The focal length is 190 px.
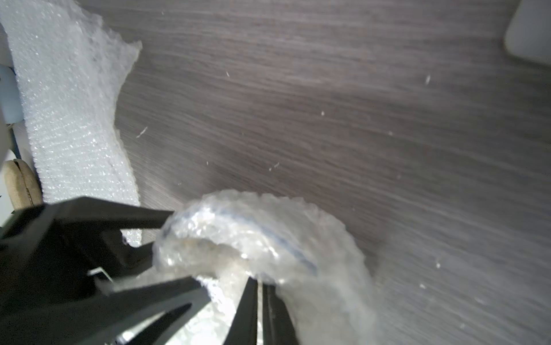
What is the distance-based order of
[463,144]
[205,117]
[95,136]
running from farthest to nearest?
1. [95,136]
2. [205,117]
3. [463,144]

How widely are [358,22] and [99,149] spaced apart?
275mm

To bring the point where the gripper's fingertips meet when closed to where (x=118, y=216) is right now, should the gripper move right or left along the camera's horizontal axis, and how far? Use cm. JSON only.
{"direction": "left", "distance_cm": 9.4}

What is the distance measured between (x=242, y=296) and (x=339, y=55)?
10.9 cm

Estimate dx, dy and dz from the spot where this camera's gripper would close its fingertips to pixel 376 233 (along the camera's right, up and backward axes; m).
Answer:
(0.059, 0.020, -0.010)

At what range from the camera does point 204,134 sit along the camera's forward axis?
0.145m

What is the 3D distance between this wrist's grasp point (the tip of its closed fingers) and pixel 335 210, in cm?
5.2

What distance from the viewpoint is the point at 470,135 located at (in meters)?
0.078

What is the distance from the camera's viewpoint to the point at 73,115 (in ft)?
0.762

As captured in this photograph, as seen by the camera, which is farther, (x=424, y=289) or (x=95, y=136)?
(x=95, y=136)

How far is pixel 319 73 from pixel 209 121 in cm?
8.1

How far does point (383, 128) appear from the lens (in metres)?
0.092

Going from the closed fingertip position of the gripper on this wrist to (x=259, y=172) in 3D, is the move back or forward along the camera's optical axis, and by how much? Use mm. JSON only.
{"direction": "forward", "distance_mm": 36}

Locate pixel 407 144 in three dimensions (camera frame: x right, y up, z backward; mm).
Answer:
(64, 12, -89)

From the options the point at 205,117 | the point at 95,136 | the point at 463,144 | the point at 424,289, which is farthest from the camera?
the point at 95,136

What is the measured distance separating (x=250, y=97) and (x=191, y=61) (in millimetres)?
52

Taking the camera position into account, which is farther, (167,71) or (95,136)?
(95,136)

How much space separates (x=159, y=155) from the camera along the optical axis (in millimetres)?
178

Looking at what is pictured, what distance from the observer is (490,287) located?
87 mm

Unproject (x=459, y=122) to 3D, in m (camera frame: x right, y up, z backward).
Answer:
(0.078, 0.019, -0.079)

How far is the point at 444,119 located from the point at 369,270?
8.2 centimetres

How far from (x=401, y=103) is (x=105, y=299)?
153 mm

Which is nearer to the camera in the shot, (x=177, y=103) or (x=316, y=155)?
(x=316, y=155)

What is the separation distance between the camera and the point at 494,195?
0.079m

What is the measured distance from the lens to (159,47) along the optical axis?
143 millimetres

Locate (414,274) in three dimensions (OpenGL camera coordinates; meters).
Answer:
(0.077, -0.050, -0.101)

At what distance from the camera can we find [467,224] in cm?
8.6
